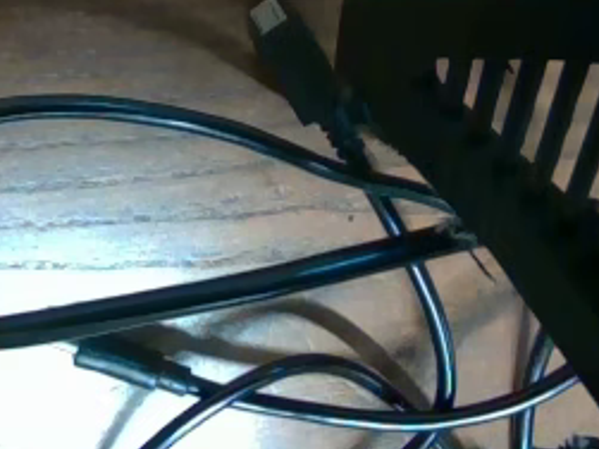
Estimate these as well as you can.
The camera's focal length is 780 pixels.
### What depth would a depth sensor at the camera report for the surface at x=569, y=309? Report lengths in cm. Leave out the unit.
9.5

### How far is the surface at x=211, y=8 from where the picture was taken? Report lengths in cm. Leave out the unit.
15.7

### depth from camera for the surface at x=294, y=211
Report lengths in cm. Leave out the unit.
17.4

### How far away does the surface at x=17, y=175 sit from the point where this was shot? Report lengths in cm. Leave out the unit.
15.4

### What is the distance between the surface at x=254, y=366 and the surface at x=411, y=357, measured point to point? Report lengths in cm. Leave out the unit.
3.9

